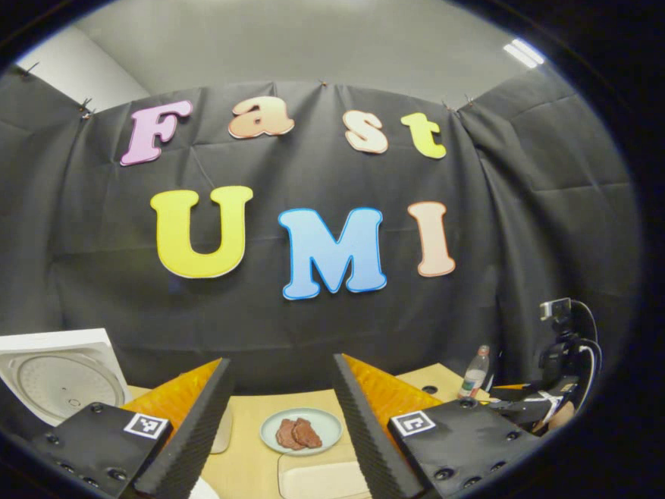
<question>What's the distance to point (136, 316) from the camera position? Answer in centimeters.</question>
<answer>Around 61.5 cm.</answer>
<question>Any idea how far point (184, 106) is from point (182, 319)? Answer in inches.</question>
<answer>Around 39.9 in.</answer>
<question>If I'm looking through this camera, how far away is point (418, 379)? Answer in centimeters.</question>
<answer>Around 76.0 cm.</answer>
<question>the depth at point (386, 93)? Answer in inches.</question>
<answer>Around 38.3 in.</answer>
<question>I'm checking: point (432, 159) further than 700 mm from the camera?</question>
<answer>Yep.</answer>
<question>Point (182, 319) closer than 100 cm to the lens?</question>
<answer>Yep.</answer>
